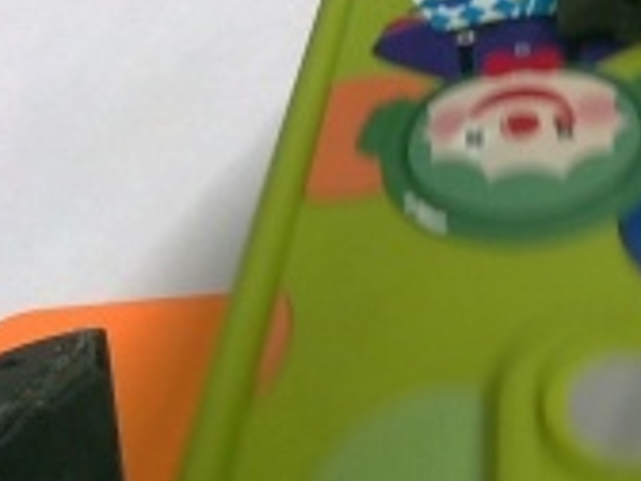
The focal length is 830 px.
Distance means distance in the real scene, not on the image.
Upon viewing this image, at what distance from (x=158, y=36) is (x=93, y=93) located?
0.101 feet

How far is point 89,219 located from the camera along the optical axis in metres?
0.242

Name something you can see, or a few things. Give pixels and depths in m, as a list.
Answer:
- orange phone case (162, 383): 0.198 m

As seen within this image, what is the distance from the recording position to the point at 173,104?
0.876 ft

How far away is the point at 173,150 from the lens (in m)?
0.256

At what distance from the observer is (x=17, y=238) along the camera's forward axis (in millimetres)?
239

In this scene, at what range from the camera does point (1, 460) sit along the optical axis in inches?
2.81

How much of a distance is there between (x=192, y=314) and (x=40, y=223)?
0.060 meters

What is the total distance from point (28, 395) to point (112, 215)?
0.170m

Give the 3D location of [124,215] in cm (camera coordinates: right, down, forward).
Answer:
(-5.3, -0.6, 24.3)

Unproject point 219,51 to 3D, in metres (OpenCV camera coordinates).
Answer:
(-0.031, -0.060, 0.280)

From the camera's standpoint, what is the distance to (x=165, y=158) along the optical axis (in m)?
0.254

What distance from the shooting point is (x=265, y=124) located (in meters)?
0.262

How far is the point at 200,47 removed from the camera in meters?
0.282
